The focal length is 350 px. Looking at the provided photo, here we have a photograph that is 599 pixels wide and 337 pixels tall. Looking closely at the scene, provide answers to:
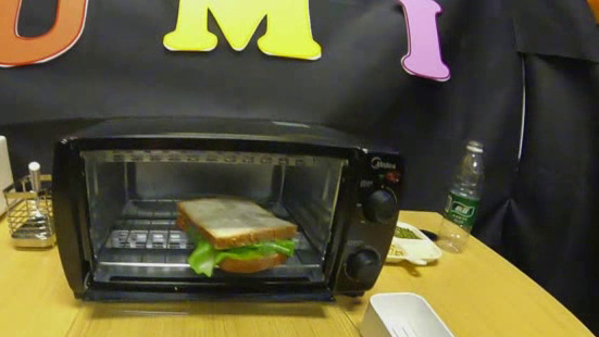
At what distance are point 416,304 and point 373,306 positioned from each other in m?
0.060

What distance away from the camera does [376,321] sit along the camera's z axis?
0.296 m

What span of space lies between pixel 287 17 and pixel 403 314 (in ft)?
2.222

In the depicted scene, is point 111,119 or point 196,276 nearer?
point 196,276

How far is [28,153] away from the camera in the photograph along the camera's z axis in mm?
551

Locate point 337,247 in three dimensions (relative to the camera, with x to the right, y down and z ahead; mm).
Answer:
(42, 90, 352)

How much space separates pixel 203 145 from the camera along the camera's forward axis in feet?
0.947

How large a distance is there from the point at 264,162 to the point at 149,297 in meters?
0.191

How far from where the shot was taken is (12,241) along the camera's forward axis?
36.5 cm

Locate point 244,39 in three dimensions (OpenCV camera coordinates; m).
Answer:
(-0.096, -0.313, 0.686)

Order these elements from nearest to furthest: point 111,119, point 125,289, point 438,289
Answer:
point 125,289 < point 438,289 < point 111,119

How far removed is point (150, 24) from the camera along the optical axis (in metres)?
0.616

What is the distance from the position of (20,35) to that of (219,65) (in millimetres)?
441

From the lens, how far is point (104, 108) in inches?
23.50

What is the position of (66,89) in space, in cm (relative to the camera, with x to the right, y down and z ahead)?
(-43.8, -20.6, 56.6)

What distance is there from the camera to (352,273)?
1.156ft

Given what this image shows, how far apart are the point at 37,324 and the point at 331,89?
713 millimetres

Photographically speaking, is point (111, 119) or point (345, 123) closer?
point (111, 119)

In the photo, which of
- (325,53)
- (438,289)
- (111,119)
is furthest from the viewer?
(325,53)

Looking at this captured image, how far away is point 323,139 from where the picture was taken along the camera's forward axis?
34.7 centimetres

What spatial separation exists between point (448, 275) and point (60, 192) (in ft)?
1.724

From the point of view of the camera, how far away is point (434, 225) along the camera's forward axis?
68.2 cm
